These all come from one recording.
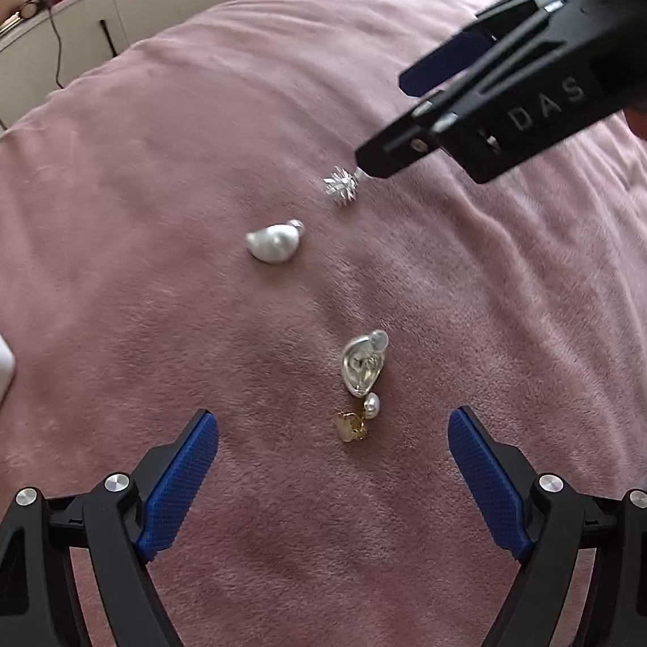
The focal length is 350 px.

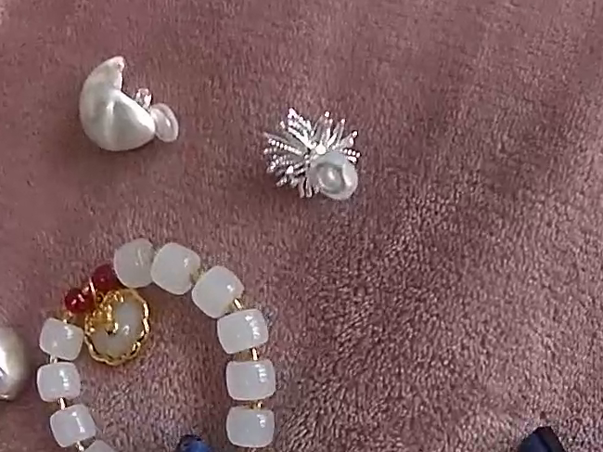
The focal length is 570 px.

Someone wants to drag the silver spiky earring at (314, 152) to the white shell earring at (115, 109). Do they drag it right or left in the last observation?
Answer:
Left
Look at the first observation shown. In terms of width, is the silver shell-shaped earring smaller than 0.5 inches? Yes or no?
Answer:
No
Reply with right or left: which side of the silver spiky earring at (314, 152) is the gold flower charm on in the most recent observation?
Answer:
Left
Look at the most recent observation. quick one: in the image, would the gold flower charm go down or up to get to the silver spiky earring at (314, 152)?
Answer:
Up
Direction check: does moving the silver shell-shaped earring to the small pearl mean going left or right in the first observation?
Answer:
Right
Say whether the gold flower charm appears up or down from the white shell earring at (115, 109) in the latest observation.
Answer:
Down
